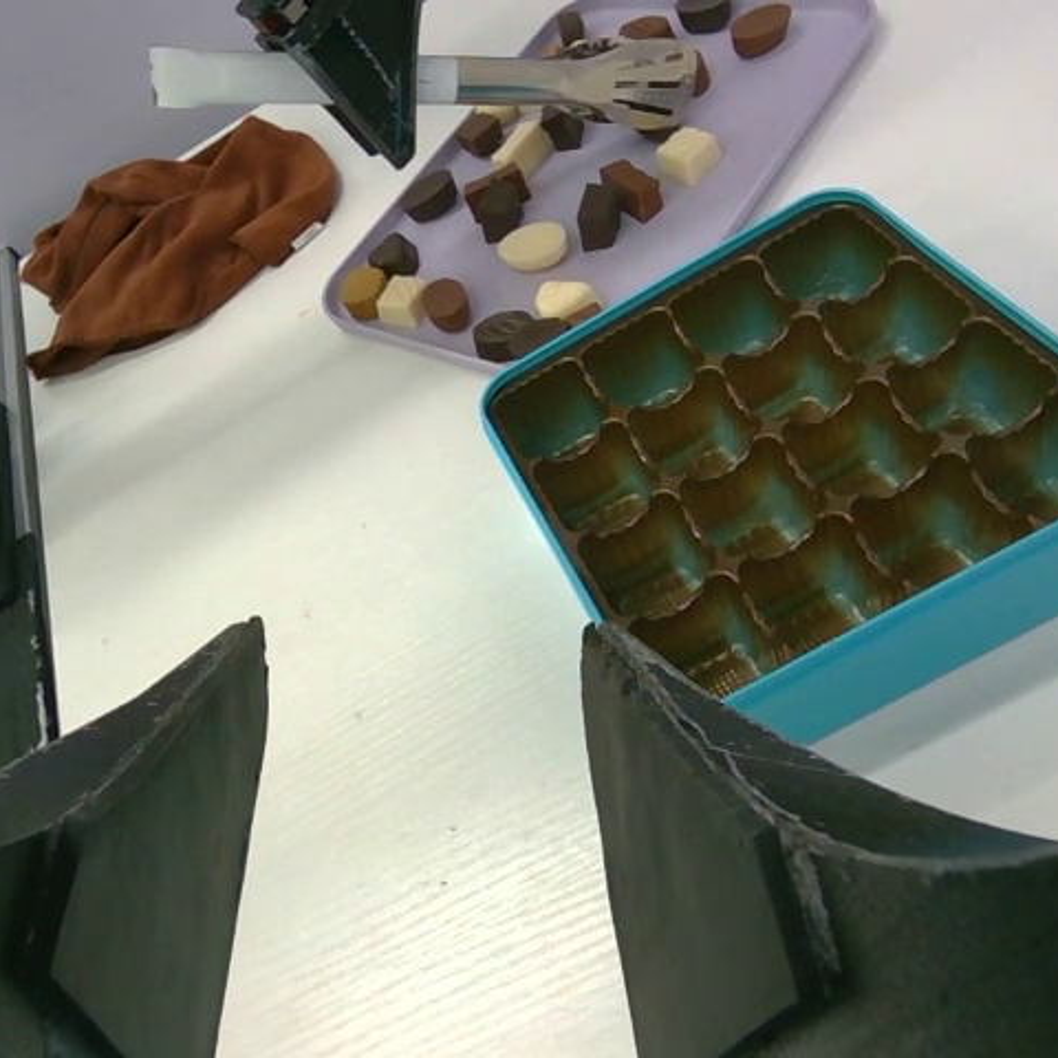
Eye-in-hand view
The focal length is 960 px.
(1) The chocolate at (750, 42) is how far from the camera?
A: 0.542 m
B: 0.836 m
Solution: A
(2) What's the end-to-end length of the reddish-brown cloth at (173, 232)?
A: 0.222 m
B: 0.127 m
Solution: A
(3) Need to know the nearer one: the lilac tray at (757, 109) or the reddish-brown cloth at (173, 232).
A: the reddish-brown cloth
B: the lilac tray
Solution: B
